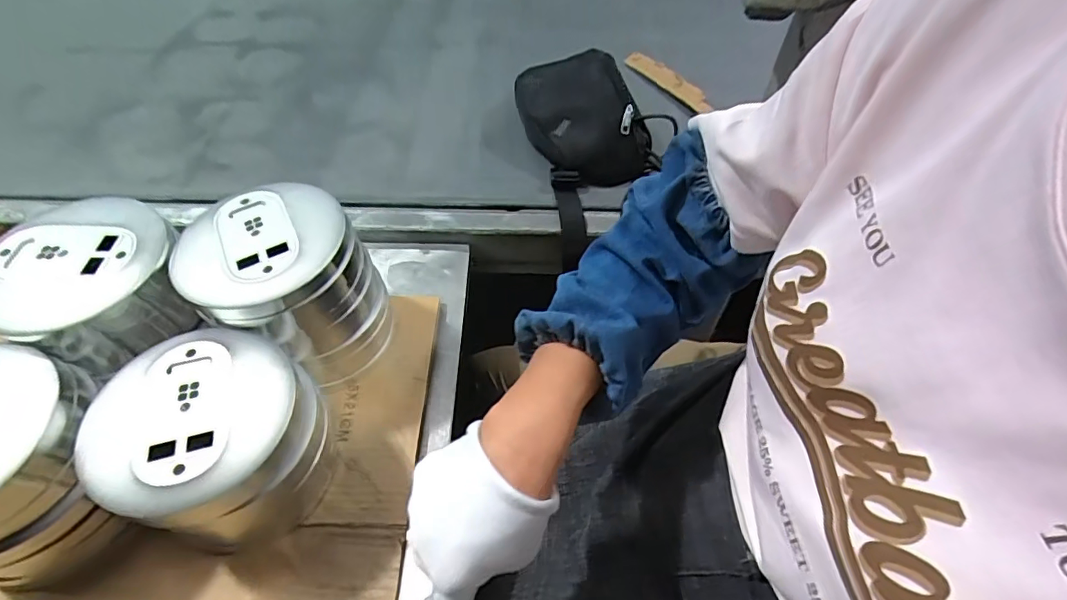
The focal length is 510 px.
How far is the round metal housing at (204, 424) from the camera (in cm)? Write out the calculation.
Edges: (74, 447), (329, 447)
Actual size ≈ 19.1 cm
Size in pixels = 329 − 74 = 255 px
Distance from the camera = focal length × actual size ÷ size in pixels = 510 × 19.1 ÷ 255 = 38.2 cm
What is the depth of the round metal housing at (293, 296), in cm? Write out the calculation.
Edges: (187, 225), (387, 347)
Actual size ≈ 20.2 cm
Size in pixels = √((387 − 187)² + (347 − 225)²) = 234 px
Distance from the camera = focal length × actual size ÷ size in pixels = 510 × 20.2 ÷ 234 = 44.0 cm
